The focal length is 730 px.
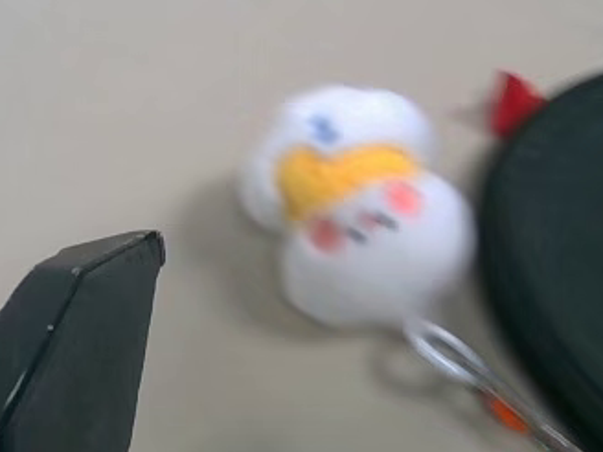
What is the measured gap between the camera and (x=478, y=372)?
0.613ft

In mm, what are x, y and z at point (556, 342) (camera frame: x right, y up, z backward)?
(64, -30, -182)

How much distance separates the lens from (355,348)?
20.2 centimetres

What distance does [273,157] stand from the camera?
0.678 ft

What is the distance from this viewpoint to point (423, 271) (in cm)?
18.4

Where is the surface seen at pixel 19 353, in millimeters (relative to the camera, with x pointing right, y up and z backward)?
(-25, -12, -68)

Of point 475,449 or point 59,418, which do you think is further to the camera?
point 475,449

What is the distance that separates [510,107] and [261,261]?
102 millimetres

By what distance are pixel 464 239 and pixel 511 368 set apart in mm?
36

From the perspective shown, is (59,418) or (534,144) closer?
(59,418)

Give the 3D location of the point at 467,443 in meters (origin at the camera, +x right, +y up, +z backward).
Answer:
(0.042, -0.055, -0.185)

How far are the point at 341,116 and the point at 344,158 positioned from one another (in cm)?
1.6

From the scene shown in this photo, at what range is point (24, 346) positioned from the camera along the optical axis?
6.8cm

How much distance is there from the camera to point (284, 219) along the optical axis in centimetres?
20.3

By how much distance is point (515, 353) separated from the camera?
19.1cm

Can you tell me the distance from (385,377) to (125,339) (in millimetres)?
119

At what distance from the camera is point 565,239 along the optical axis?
8.29 inches

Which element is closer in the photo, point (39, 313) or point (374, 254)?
point (39, 313)

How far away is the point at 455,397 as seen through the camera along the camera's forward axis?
0.193m

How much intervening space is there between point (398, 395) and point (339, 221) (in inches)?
1.94
